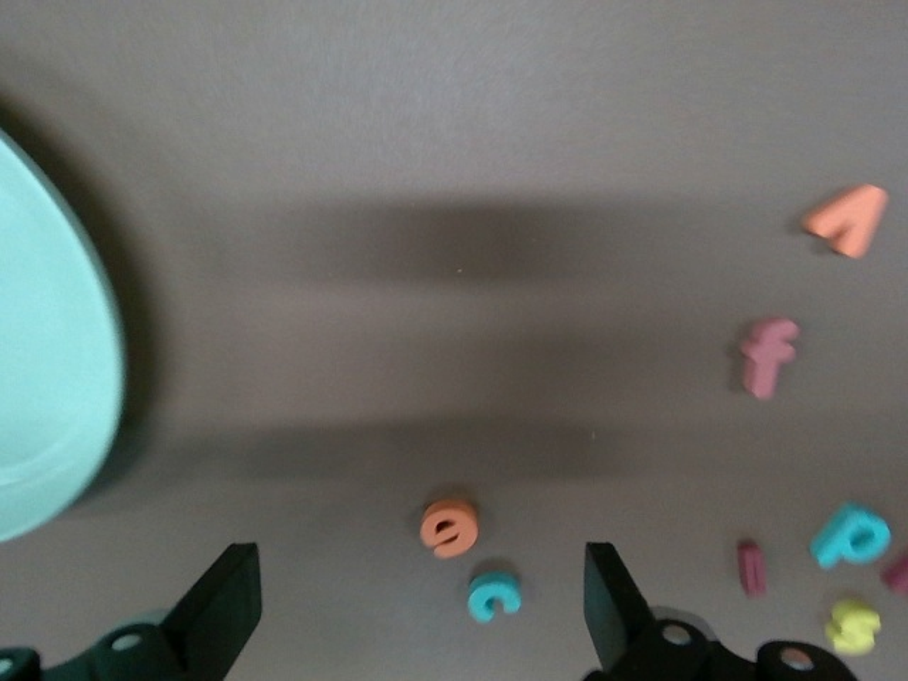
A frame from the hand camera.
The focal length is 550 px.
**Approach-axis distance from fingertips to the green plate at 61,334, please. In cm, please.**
The green plate at 61,334: 5.2 centimetres.

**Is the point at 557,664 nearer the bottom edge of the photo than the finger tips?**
Yes.

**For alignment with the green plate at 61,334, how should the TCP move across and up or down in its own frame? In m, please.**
Move 0.143 metres to the left and 0.063 metres up.

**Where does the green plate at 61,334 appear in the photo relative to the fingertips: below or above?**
In the photo, the green plate at 61,334 is above the fingertips.

